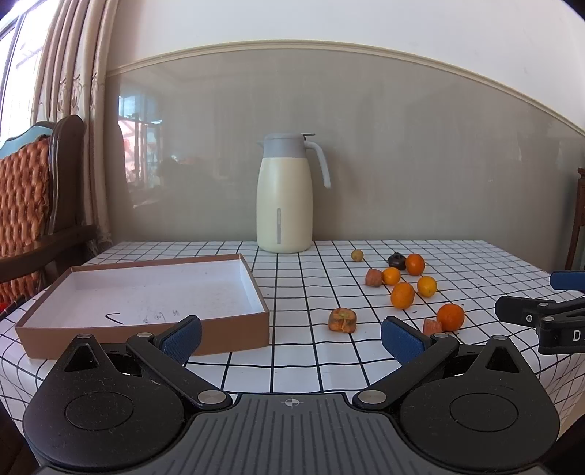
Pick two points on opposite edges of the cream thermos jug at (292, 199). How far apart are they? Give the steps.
True span: about 27.6 cm
Edges: (288, 253), (298, 134)
Apparent span = sqrt((298 - 288)^2 + (253 - 134)^2) = 119 px
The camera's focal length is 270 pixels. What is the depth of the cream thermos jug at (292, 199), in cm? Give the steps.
Distance from the camera = focal length * true span / apparent span = 270 * 27.6 / 119 = 62.6 cm
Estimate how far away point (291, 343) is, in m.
0.316
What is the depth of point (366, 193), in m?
0.743
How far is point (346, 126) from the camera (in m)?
0.690
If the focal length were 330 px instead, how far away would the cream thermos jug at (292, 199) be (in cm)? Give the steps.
Distance from the camera = focal length * true span / apparent span = 330 * 27.6 / 119 = 76.5 cm
